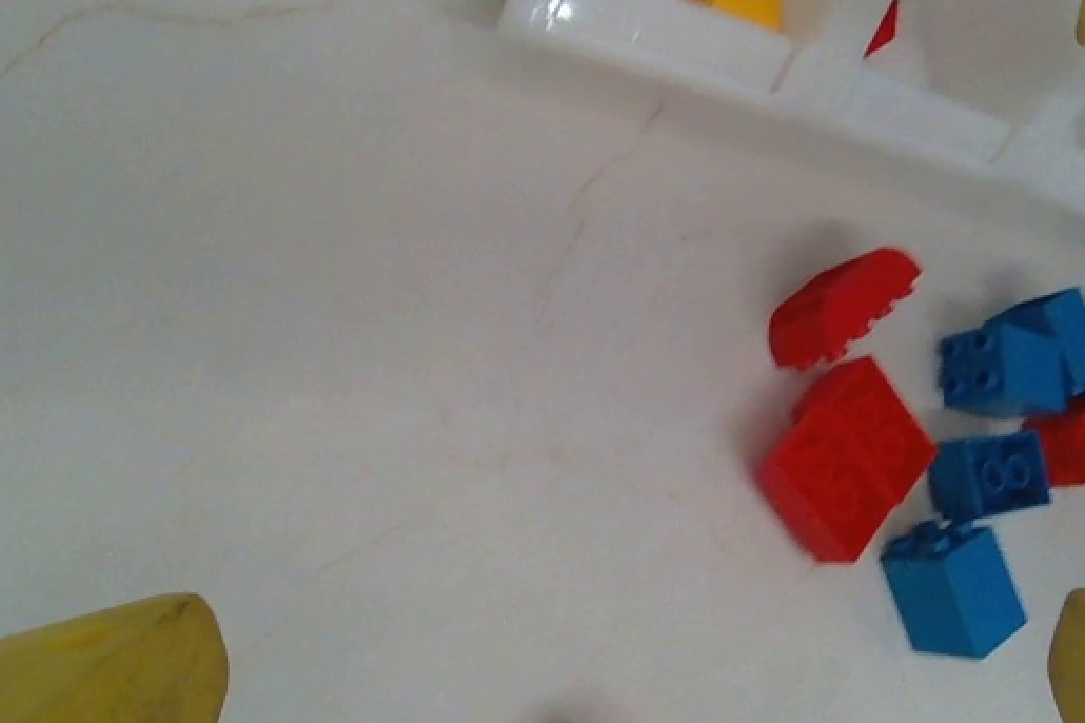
Working up from the photo's lower edge, would the blue lego @ [949, 580] be met later than the red lego @ [814, 327]?
=> no
To stop the blue brick @ [995, 475] from being pushed sideways into the red lego @ [814, 327], which side of the blue brick @ [995, 475] should a stopper go on, left or right, as the camera sees it?
=> left
Would a line sliding down from the top of the photo reach the red lego @ [814, 327] before the blue lego @ [949, 580]?
=> yes
If this photo were rotated 180 degrees, which side would the red lego @ [814, 327] be on, left or right?
=> left
Turned upside down by a half turn, would the image show the blue brick @ [995, 475] in its left half?
=> yes
Someone facing the camera is told to glance toward the blue lego @ [949, 580]. With 12 o'clock straight ahead, should they glance nearer 3 o'clock or 9 o'clock?
=> 9 o'clock
